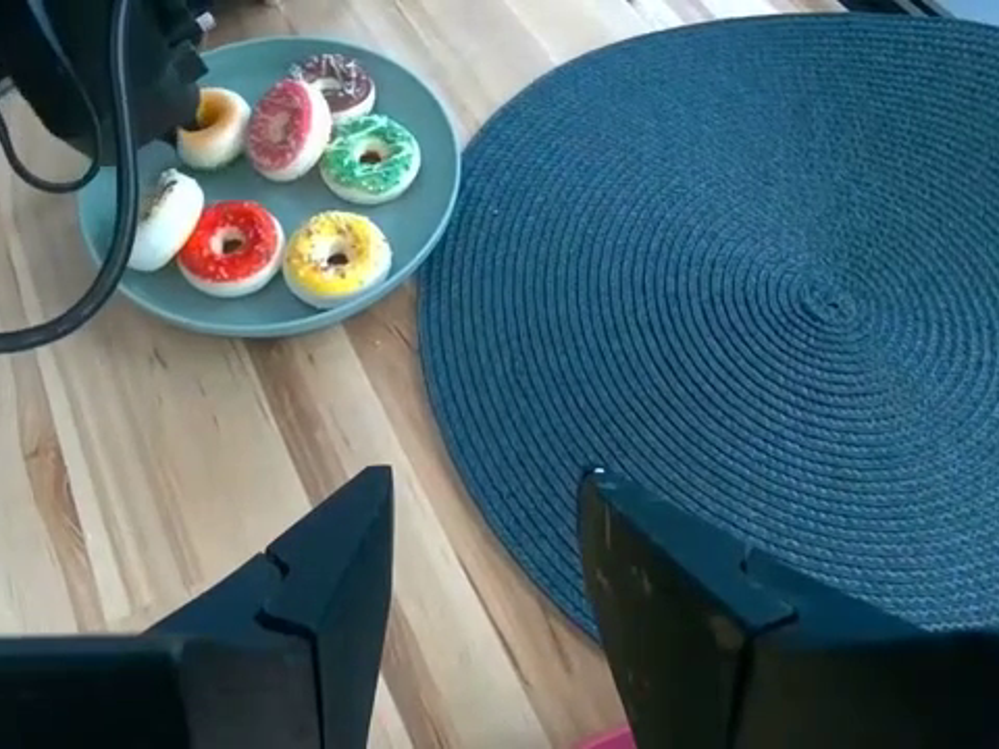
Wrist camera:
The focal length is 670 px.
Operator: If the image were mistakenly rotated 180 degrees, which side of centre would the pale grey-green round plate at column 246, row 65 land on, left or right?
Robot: right
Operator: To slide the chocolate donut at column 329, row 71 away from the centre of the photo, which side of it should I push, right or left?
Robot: right
